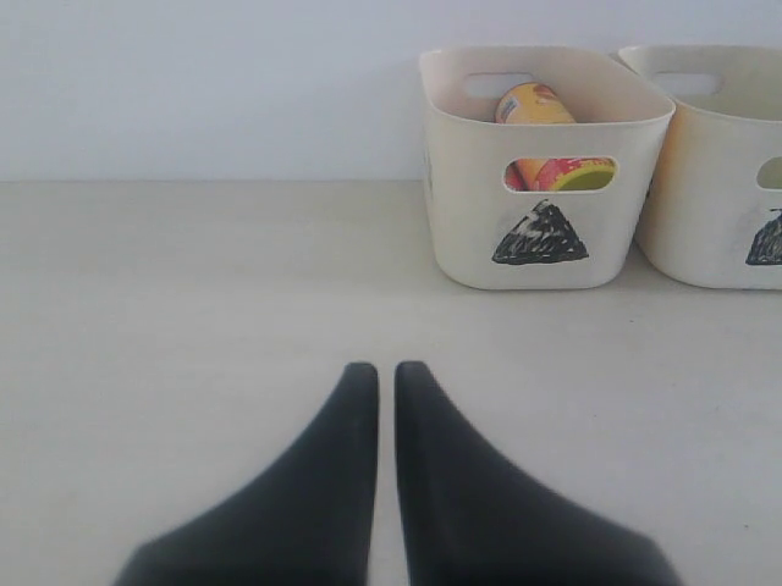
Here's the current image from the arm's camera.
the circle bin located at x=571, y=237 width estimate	16.3 cm
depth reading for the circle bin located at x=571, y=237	45.4 cm
